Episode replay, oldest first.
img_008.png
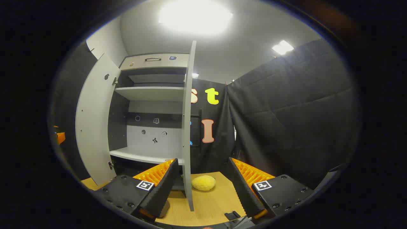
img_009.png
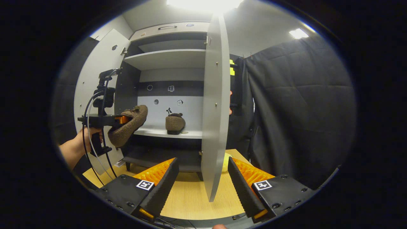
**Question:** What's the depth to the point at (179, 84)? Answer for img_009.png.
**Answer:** roughly 65.9 cm

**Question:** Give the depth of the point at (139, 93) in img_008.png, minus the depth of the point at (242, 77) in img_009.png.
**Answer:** -53.2 cm

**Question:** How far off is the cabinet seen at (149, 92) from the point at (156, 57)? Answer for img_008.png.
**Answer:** roughly 29.3 cm

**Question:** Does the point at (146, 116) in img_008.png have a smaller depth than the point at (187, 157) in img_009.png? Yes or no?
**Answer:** no

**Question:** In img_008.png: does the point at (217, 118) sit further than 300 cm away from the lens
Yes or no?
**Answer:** no

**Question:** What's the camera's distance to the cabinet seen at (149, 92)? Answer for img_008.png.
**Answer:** roughly 57.0 cm

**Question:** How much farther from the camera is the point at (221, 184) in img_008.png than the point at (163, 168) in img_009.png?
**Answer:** 60.7 cm

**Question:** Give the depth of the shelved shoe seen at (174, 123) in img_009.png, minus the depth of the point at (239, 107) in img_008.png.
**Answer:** -71.0 cm

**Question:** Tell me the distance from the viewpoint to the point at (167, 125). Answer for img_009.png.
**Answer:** roughly 41.7 cm

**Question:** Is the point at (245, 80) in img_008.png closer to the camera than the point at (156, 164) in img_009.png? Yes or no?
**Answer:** no

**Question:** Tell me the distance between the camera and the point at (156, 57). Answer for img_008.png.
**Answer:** roughly 54.0 cm

